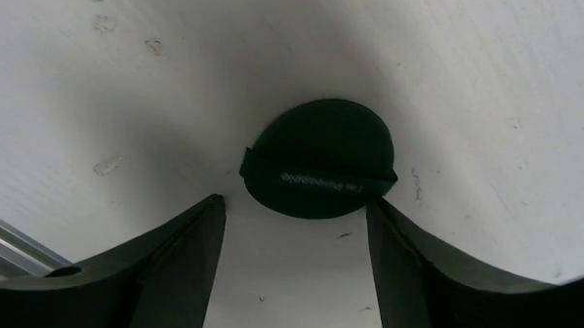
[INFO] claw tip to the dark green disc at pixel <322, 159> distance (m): 0.028
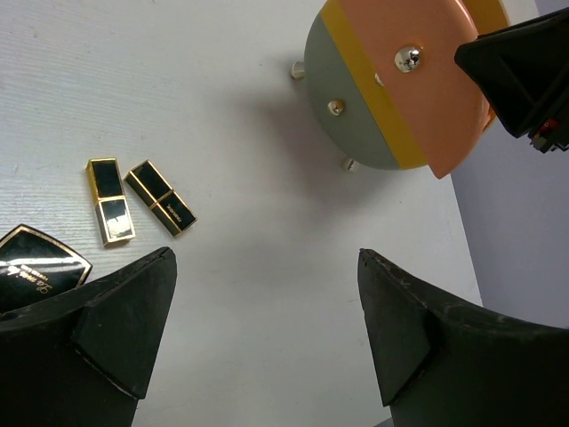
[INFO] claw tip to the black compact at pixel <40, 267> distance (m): 0.209
